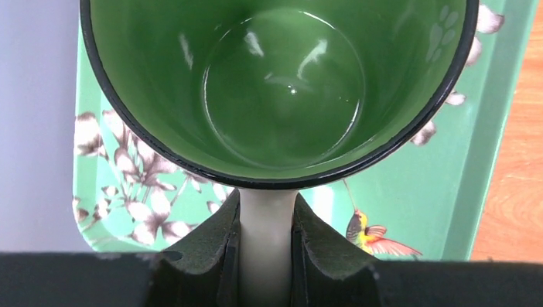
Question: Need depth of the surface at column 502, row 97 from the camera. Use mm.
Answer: Approx. 198 millimetres

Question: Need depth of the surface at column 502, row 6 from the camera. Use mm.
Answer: Approx. 198 millimetres

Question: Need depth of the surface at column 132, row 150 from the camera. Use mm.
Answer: Approx. 283 millimetres

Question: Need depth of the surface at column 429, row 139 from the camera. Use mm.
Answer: Approx. 219 millimetres

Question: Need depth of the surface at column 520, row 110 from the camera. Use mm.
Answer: Approx. 206 millimetres

